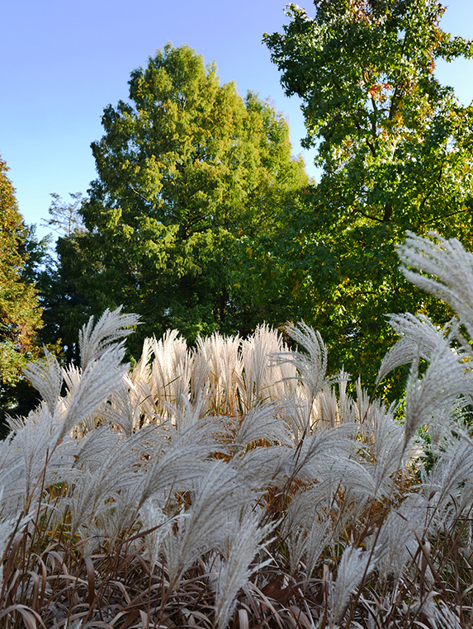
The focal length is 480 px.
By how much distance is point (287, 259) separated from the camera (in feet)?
29.9

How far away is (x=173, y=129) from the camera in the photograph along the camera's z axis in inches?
707

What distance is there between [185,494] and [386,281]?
7.05 meters

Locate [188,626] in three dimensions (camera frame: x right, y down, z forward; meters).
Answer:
(-0.11, 0.73, 1.13)

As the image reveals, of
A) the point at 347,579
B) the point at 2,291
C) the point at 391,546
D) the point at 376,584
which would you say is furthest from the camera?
the point at 2,291

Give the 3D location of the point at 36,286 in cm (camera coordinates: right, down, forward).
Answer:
(-958, -133, 2310)

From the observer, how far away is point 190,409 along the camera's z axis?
5.17ft

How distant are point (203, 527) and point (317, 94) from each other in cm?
986

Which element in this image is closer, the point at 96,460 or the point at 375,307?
the point at 96,460

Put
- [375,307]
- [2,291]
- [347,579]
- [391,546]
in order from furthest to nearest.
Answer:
[2,291], [375,307], [391,546], [347,579]

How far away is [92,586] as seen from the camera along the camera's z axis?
3.84ft

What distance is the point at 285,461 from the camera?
163 centimetres

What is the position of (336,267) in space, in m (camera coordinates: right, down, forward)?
(1.78, -0.83, 8.55)

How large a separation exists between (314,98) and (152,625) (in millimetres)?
9773

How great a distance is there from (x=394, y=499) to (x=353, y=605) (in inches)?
54.4

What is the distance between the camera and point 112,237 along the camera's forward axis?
17.1 metres

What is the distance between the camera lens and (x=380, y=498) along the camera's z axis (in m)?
1.65

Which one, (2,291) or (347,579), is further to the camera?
(2,291)

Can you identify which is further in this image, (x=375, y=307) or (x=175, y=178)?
(x=175, y=178)

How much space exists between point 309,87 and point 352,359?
229 inches

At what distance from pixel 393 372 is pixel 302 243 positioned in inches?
119

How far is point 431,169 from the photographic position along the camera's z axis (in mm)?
8497

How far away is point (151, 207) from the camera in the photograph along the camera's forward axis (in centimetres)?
1827
